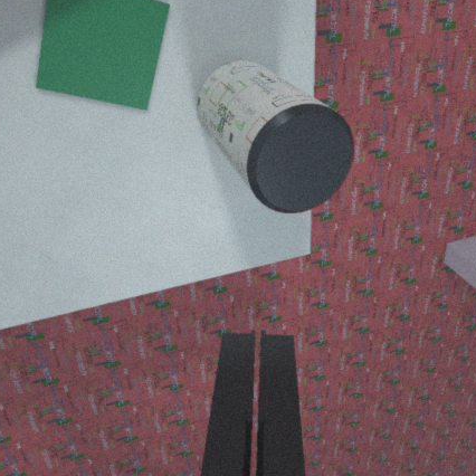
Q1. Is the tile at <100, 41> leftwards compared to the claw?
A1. Yes

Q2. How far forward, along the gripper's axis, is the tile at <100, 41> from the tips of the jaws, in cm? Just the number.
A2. 24.5

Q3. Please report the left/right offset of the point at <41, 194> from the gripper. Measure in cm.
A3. left 16.0

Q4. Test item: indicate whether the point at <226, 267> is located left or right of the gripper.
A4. left

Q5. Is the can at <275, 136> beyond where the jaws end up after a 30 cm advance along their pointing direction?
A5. No

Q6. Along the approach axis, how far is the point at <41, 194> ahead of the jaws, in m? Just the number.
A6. 0.246

